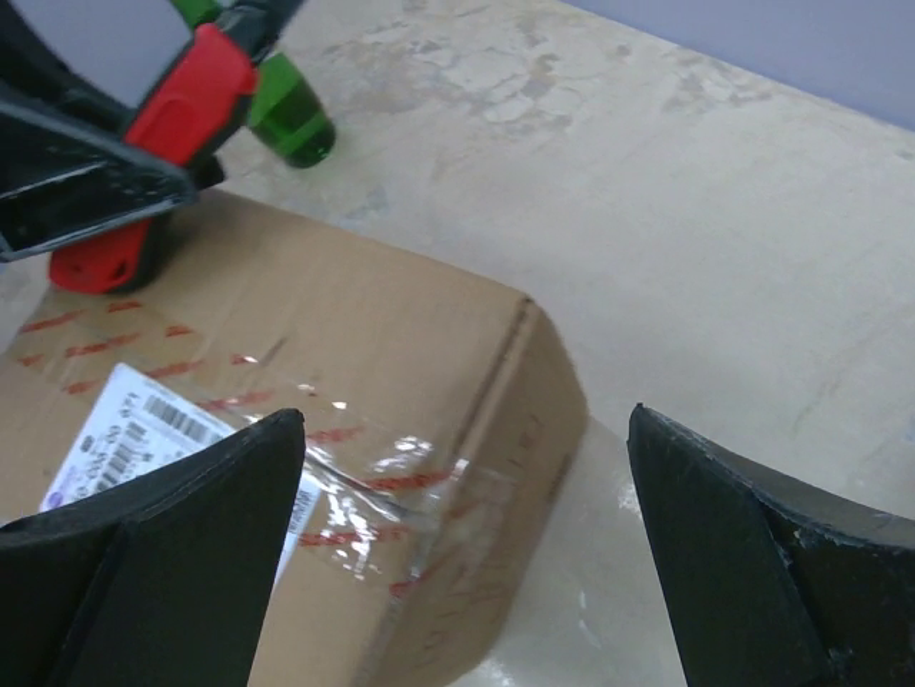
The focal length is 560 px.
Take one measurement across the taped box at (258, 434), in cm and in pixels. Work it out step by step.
Actual size ≈ 30.3 cm
Opposite edges: (19, 333), (532, 551)
Size in the image = √((532 - 19)² + (551 - 333)²) = 557 px
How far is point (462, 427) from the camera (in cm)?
20.2
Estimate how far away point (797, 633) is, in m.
0.074
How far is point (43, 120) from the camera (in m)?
0.211
